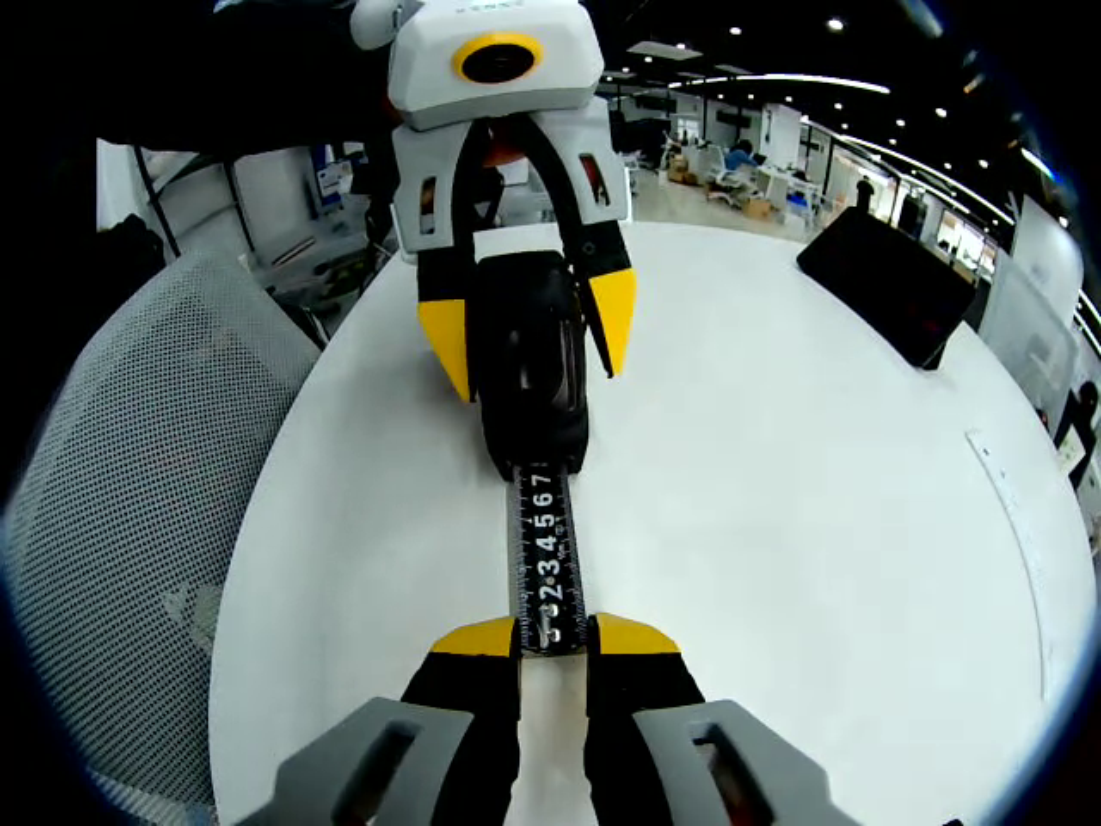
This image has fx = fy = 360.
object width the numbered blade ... 0.022 m.
